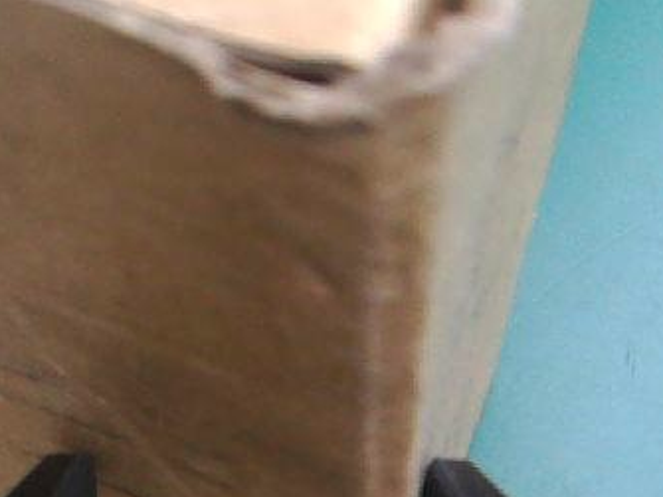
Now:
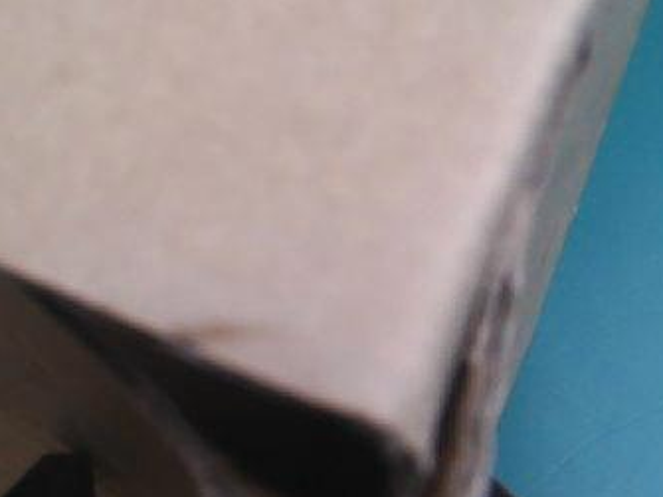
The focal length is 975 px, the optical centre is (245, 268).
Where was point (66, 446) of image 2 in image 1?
on the gripper
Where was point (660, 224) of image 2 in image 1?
[617, 69]
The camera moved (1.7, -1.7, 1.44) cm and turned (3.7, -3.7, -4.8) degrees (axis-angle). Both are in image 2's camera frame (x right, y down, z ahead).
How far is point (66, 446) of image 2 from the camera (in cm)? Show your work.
Same point in image 1: it moves with the camera, so can't triangulate
Estimated depth ≈ 13.0 cm
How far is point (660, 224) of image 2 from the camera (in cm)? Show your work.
Same point in image 1: (617, 69)
Lens distortion: small
Without the rotation = (617, 69) rotated by (-3.7, 3.7, 4.8) degrees = (700, 164)
Shift in y = 164 - 224 = -60 px
Pixels from centre = 164 - 268 = -104 px
Depth = (focal length × move down - pixels from centre × move ahead) / shift = (975 × (-1.7) - (-104) × 1.44) / (-60) = (-1657.5 - (-149.76)) / (-60) = -1507.74 / (-60) = 25.1 cm
